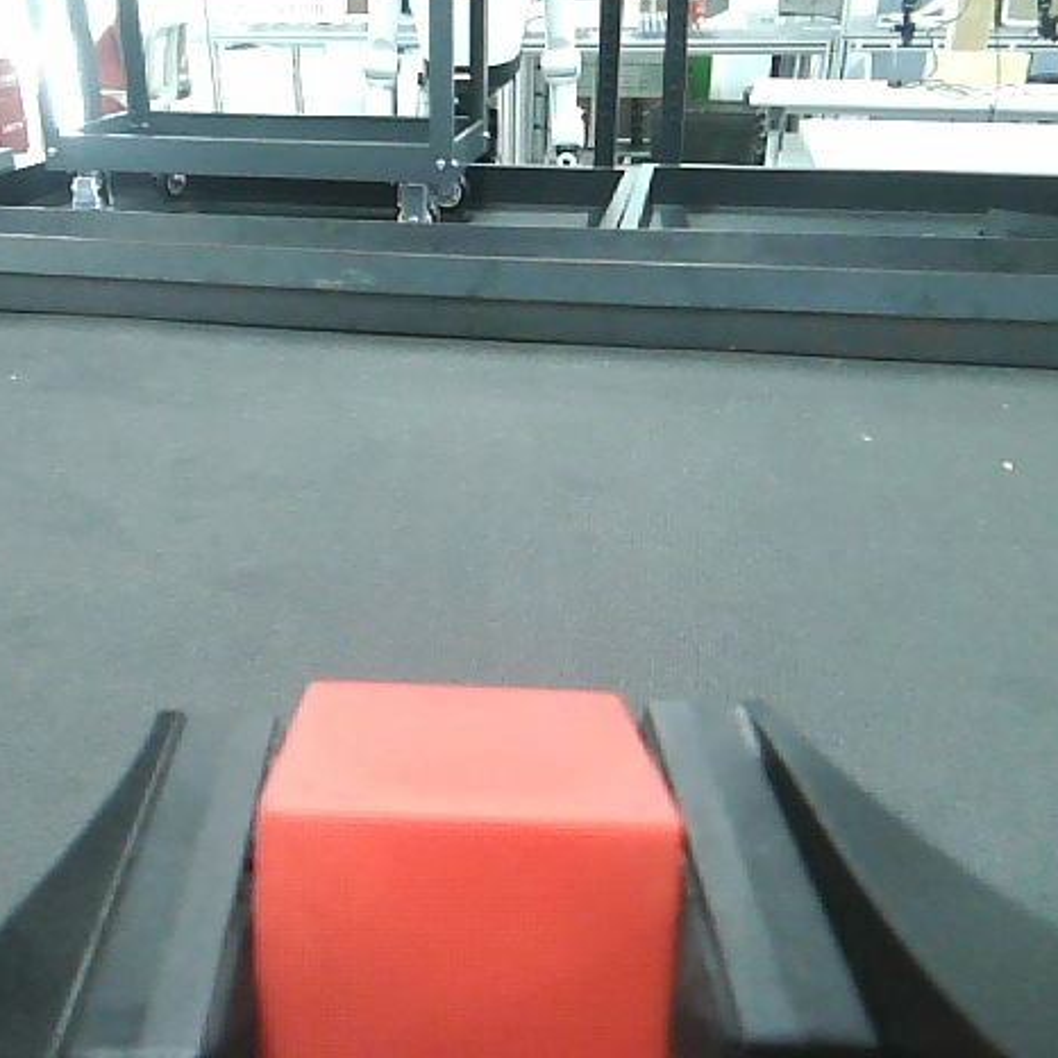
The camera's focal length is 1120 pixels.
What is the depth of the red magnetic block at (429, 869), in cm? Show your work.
Real span: about 3.2 cm
Edge pixels: (257, 869), (682, 869)
Span in pixels = 682 - 257 = 425 px
Depth = focal length * real span / span in pixels = 1120 * 3.2 / 425 = 8.4 cm
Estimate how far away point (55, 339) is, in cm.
104.8
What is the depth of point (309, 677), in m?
0.572
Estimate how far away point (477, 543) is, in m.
0.695
